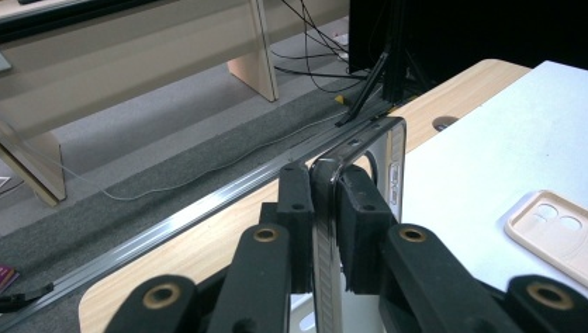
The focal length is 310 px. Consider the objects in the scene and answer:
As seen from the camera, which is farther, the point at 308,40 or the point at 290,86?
the point at 308,40

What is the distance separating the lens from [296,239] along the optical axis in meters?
0.080

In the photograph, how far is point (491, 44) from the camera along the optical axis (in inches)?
44.19

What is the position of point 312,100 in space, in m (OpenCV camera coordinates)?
(0.111, -0.385, 1.781)

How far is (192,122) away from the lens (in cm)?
178.0

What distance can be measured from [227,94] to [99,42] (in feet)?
2.717

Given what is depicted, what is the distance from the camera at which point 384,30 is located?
1.442 m

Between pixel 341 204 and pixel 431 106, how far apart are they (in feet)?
1.644

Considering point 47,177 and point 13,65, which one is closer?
point 13,65

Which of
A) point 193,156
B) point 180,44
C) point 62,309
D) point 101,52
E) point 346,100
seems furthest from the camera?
point 346,100

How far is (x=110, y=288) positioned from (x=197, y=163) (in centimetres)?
119.8

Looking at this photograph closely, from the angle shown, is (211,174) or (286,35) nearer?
(211,174)

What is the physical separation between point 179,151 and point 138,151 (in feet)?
0.796

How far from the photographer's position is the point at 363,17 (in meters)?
1.414

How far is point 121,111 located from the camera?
1966 mm

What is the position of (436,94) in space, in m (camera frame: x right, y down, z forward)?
(0.257, -0.129, 0.546)

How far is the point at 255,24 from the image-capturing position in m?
1.514

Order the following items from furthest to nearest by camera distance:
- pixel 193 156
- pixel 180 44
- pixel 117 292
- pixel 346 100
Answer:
pixel 346 100, pixel 193 156, pixel 180 44, pixel 117 292

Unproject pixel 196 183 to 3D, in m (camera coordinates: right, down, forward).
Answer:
(-0.453, 0.079, 1.416)

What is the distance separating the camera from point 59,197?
4.718 feet

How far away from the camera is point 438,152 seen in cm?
41.1

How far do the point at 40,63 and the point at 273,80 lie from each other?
1.044 m

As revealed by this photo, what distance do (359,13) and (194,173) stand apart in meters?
1.077
